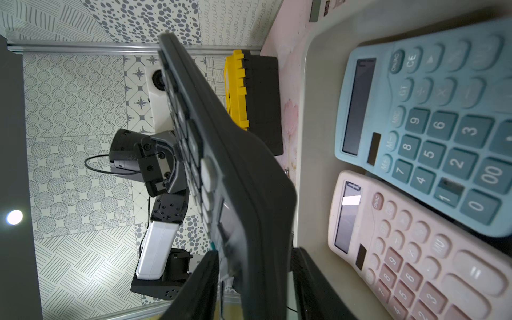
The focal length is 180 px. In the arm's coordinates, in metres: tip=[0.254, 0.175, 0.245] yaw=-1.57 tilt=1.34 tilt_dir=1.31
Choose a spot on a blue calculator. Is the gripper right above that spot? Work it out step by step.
Blue calculator: pixel (424, 120)
Going straight down, the gripper lands at: (459, 222)
Error right in the image ≈ -0.029 m
Error up in the image ≈ 0.067 m
Image right, in the arm's axes = (cos(yaw), sin(yaw)) = (cos(-1.57), sin(-1.57)) = (0.001, -1.000)
Image up, in the arm's axes = (-sin(yaw), cos(yaw)) = (1.000, 0.001)
Move = error right × image right + error up × image up = -0.029 × (0.001, -1.000) + 0.067 × (1.000, 0.001) = (0.067, 0.029) m
Target = tip + move = (0.254, 0.175) + (0.067, 0.029) = (0.321, 0.204) m
Distance to move = √(0.067² + 0.029²) = 0.073 m
Lined up (within 0.02 m)? 0.073 ≥ 0.02, so no
